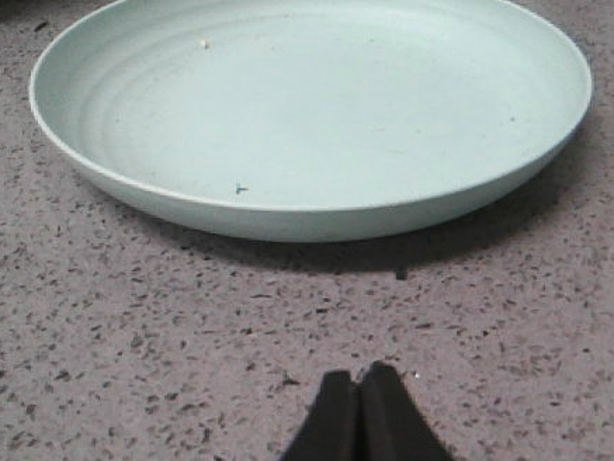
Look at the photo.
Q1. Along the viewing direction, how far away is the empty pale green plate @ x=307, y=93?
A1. About 29cm from the camera.

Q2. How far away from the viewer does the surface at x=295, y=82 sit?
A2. The depth is 30cm.

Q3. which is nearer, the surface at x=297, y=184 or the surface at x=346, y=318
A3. The surface at x=346, y=318, it seems.

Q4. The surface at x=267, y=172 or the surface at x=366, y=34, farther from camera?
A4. The surface at x=366, y=34 sits farther back.

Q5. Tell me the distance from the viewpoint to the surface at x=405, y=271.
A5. It's roughly 20cm from the lens.

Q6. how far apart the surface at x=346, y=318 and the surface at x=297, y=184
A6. Roughly 6cm in a straight line.

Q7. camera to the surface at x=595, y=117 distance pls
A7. That's 28cm.

